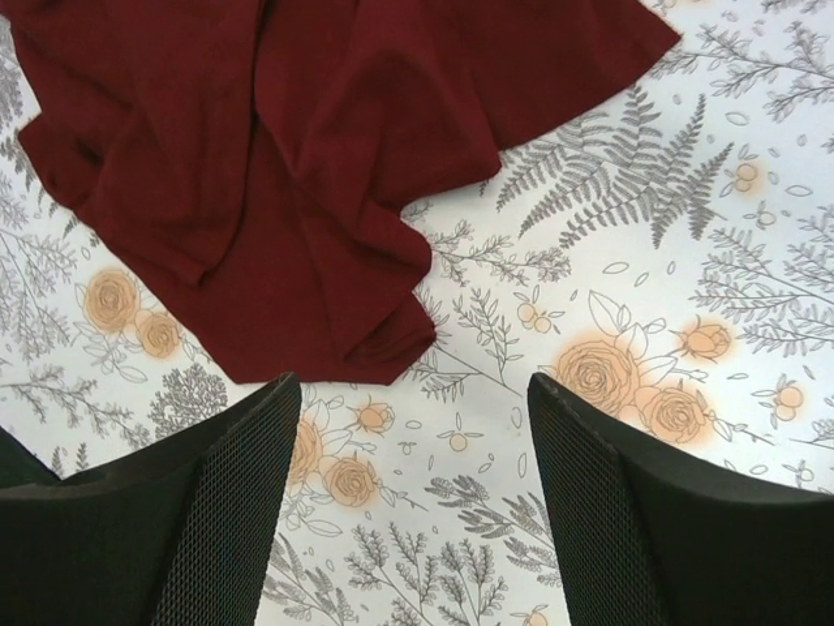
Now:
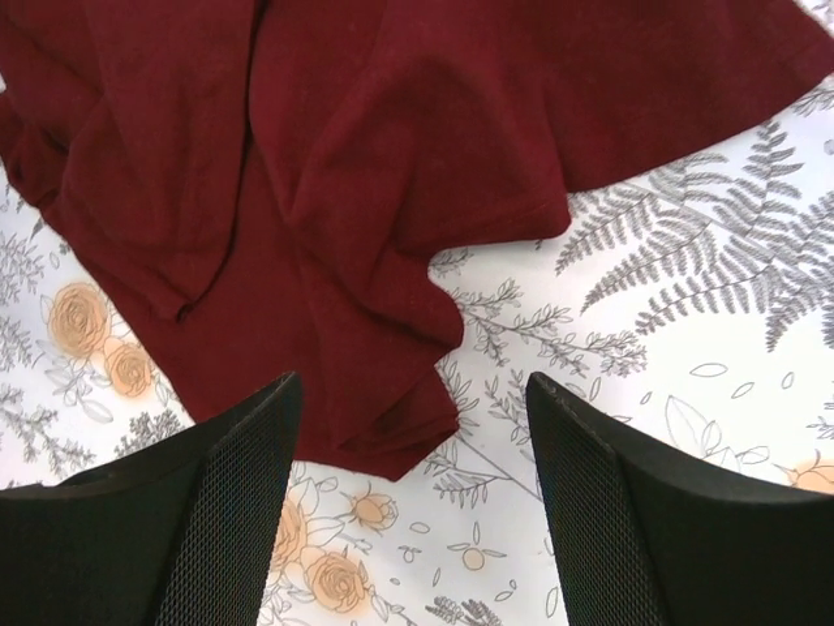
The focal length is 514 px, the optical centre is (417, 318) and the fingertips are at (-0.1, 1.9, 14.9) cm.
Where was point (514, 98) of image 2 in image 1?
[451, 80]
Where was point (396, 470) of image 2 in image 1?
[390, 377]
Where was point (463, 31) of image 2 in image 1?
[410, 33]
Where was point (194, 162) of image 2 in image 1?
[212, 150]
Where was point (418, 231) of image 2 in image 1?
[390, 184]
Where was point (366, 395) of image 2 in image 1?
[362, 315]
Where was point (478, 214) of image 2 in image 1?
[433, 167]
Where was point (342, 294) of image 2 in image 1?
[336, 239]
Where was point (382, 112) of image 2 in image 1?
[357, 94]
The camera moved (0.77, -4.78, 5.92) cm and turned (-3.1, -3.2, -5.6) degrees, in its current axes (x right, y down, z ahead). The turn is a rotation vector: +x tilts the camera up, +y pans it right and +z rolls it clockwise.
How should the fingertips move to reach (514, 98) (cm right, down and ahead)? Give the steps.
Same point in image 1: (451, 80)
Lens distortion: small
With the camera's turn undone = (451, 80) rotated by (3.1, 3.2, 5.6) degrees = (507, 50)
Parallax in y = 50 − 98 = -48 px
Pixels from centre = 50 − 318 = -268 px
Depth = (focal length × move down − pixels from centre × move ahead) / parallax = (514 × (-4.78) − (-268) × 5.92) / (-48) = (-2456.92 − (-1586.56)) / (-48) = -870.36 / (-48) = 18.1 cm
Right of the camera = (x − centre x) × depth / focal length = (514 − 417) × 18.1 / 514 = 3.4 cm
Down from the camera = (y − centre y) × depth / focal length = (98 − 318) × 18.1 / 514 = -7.7 cm
Offset = (right, down, depth) − fingertips = (3.4, -7.7, 18.1) − (-0.1, 1.9, 14.9) = (3.5, -9.6, 3.2) cm
Between the fingers? no
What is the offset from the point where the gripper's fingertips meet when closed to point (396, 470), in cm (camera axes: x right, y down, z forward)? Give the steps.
Same point in image 1: (390, 377)
Lens distortion: small
With the camera's turn undone = (390, 377) rotated by (3.1, 3.2, 5.6) degrees = (415, 347)
Parallax in y = 347 − 470 = -123 px
Pixels from centre = 347 − 318 = 29 px
Depth = (focal length × move down − pixels from centre × move ahead) / parallax = (514 × (-4.78) − 29 × 5.92) / (-123) = (-2456.92 − 171.68) / (-123) = -2628.6 / (-123) = 21.4 cm
Right of the camera = (x − centre x) × depth / focal length = (396 − 417) × 21.4 / 514 = -0.9 cm
Down from the camera = (y − centre y) × depth / focal length = (470 − 318) × 21.4 / 514 = 6.3 cm
Offset = (right, down, depth) − fingertips = (-0.9, 6.3, 21.4) − (-0.1, 1.9, 14.9) = (-0.8, 4.4, 6.5) cm
Between the fingers? no
